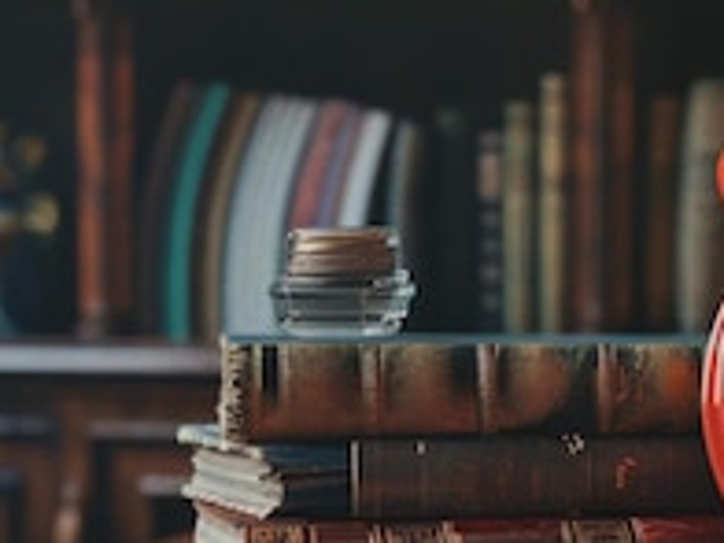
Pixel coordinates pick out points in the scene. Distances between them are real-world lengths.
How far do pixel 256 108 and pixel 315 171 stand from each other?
111 millimetres

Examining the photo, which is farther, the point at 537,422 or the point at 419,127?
the point at 419,127

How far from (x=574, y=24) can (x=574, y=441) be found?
151cm

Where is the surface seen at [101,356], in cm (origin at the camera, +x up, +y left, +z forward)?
(-9, 28, 265)

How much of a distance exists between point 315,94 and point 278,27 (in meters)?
0.10

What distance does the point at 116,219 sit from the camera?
2749mm

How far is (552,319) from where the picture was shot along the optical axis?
8.55ft

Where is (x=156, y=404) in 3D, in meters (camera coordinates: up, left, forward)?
(-0.15, 0.22, 2.65)

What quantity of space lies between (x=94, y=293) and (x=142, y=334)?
7 cm

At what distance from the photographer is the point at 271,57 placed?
301 centimetres

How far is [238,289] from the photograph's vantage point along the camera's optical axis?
2.75m

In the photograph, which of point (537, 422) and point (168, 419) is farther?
point (168, 419)

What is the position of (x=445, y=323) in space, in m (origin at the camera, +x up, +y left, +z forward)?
(-0.06, -0.09, 2.71)

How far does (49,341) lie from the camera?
107 inches

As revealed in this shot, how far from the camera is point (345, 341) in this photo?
1253 millimetres

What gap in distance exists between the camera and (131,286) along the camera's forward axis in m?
2.76

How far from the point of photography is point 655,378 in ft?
4.13

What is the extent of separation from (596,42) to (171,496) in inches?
26.8

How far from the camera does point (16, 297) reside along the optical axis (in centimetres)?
288

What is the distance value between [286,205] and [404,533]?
1.53m
